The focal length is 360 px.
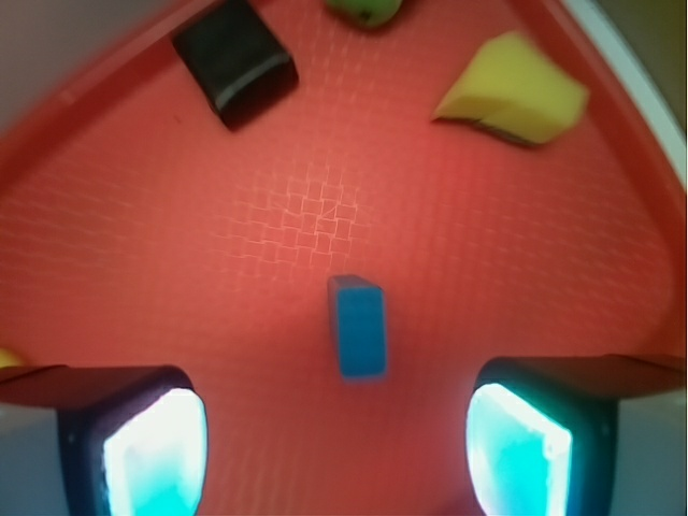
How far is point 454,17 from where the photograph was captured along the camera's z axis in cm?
17.5

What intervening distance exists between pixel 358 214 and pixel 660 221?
0.174 metres

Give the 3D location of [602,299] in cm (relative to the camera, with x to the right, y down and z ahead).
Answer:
(15.1, 2.0, 18.4)

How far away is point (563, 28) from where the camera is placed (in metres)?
0.169

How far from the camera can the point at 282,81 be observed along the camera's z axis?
163mm

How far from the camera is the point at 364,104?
0.174 m

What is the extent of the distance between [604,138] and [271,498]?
26.1cm

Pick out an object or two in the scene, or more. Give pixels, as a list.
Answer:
- blue block (357, 325)

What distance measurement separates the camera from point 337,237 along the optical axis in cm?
17.4

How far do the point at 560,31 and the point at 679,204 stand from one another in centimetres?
11.7

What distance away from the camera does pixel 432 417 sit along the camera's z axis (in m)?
0.179

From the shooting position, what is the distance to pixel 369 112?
6.85 inches

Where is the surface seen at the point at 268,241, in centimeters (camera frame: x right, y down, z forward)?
(-2.8, -1.1, 17.2)

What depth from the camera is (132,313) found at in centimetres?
17.0

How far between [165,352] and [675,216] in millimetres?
285
